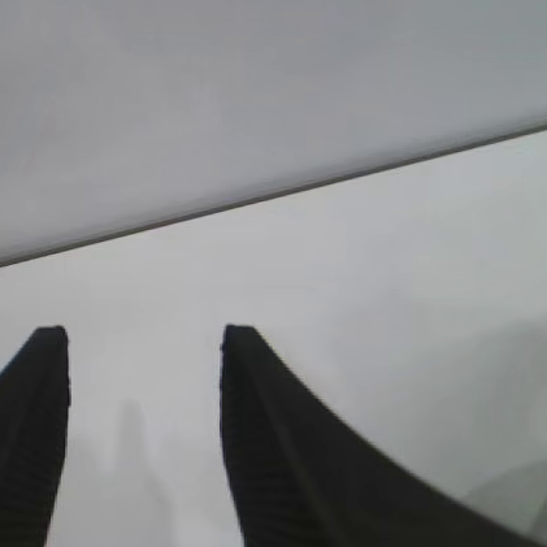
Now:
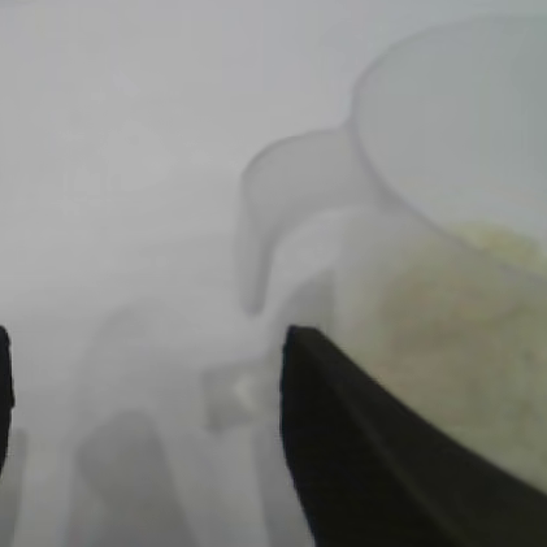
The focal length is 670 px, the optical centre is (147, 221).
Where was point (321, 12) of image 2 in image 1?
[108, 331]
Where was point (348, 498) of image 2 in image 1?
on the gripper
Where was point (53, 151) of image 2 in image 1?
out of view
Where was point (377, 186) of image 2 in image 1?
out of view
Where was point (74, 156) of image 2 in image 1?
out of view
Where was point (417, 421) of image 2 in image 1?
on the gripper
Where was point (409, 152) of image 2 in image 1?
out of view
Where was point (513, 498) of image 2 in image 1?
on the gripper
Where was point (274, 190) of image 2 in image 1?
out of view
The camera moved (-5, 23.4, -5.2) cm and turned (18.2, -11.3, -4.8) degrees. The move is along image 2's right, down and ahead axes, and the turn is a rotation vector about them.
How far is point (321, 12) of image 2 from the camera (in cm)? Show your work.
Same point in image 1: (108, 331)
Lens distortion: small
Without the rotation = (108, 331) rotated by (-18.2, 11.3, 4.8) degrees = (225, 574)
Shift in y = 574 - 12 = 562 px
Pixels from centre = 574 - 221 = 353 px
Depth = (focal length × move down - pixels from centre × move ahead) / shift = (670 × 23.4 - 353 × (-5.2)) / 562 = (15678 - (-1835.6)) / 562 = 17513.6 / 562 = 31.2 cm
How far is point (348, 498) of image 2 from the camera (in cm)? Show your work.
Same point in image 1: it moves with the camera, so can't triangulate
Depth ≈ 8.9 cm
